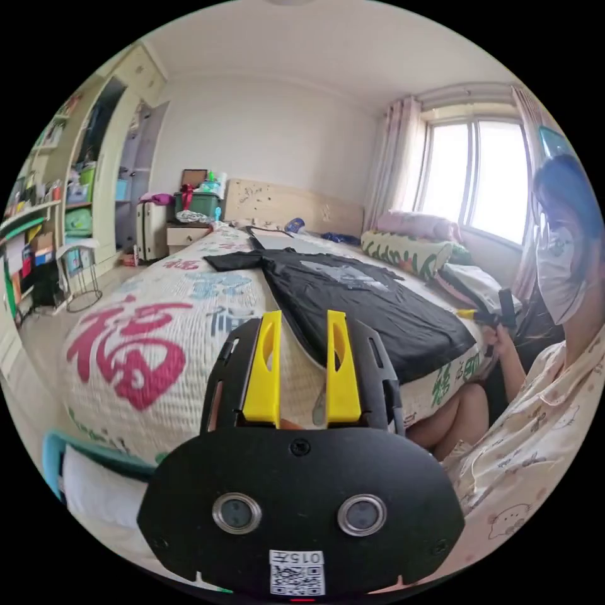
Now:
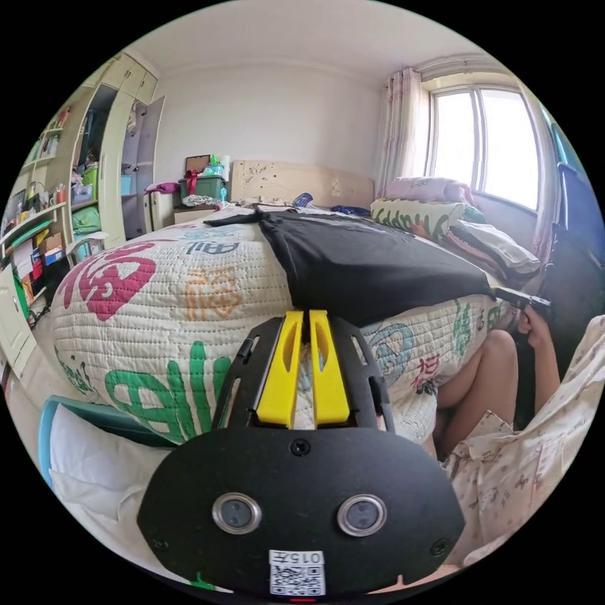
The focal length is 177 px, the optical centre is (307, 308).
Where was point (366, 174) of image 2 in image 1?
[357, 203]
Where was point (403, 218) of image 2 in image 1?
[392, 253]
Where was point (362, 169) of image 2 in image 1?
[354, 198]
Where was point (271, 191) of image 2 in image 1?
[265, 214]
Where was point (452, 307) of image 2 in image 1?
[434, 373]
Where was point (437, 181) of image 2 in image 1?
[427, 218]
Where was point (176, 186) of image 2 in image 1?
[170, 198]
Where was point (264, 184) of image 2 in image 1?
[258, 206]
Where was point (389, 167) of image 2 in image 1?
[381, 197]
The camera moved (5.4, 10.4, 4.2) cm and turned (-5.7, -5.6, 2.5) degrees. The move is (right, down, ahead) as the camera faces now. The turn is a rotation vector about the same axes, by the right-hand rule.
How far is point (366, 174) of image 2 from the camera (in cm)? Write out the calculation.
Same point in image 1: (357, 203)
Lens distortion: too large to triangulate
Depth: about 246.1 cm
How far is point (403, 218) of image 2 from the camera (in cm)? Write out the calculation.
Same point in image 1: (392, 253)
Lens distortion: too large to triangulate
Depth: about 132.7 cm
